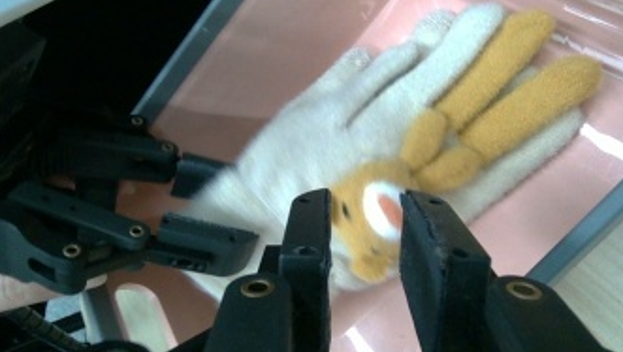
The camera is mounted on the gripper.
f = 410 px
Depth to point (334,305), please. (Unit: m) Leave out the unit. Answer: 0.21
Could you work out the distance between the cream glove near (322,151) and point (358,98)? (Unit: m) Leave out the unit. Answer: 0.04
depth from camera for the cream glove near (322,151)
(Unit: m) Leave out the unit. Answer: 0.19
